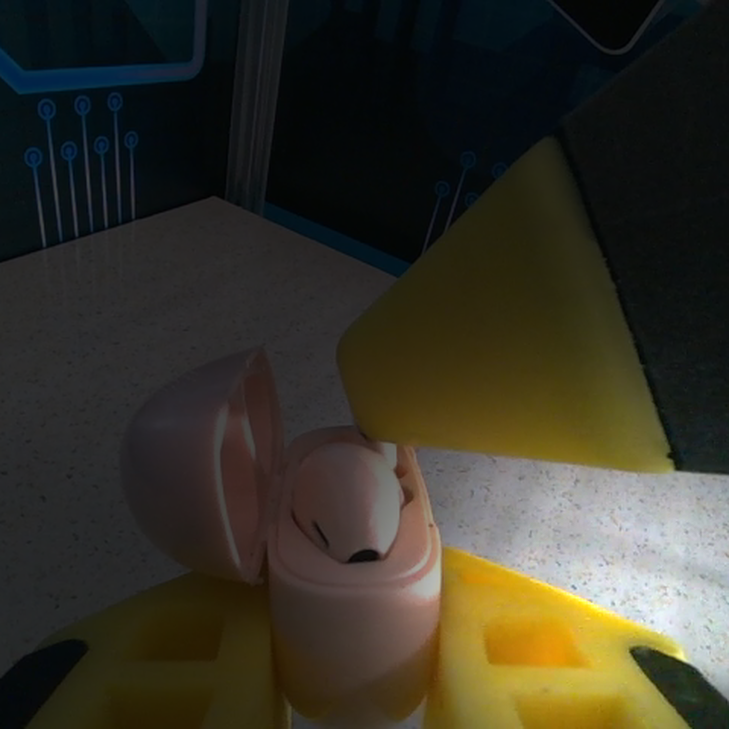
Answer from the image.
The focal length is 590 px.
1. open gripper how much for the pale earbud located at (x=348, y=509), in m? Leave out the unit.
0.013
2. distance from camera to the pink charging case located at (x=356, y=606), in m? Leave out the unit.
0.060
